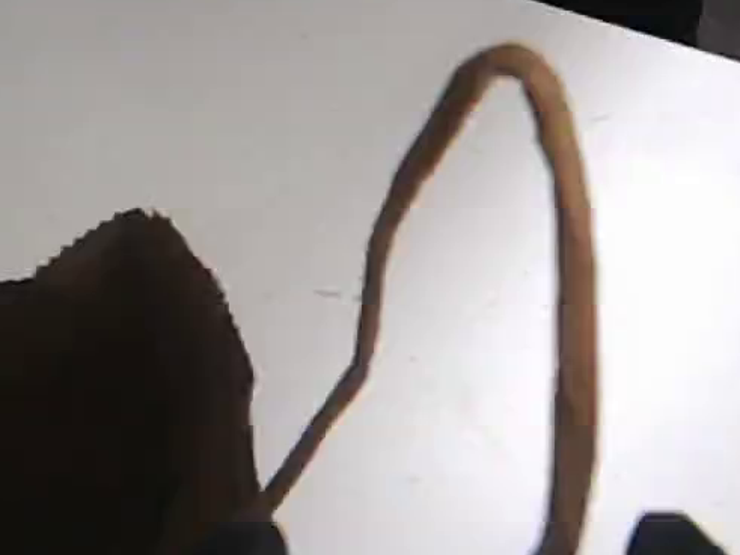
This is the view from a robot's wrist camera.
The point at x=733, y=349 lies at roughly 57.2 centimetres from the camera.
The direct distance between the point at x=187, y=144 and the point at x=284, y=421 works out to 18.4 centimetres.
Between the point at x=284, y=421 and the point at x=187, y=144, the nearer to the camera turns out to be the point at x=284, y=421.
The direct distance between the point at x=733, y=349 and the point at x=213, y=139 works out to 27.3 centimetres.
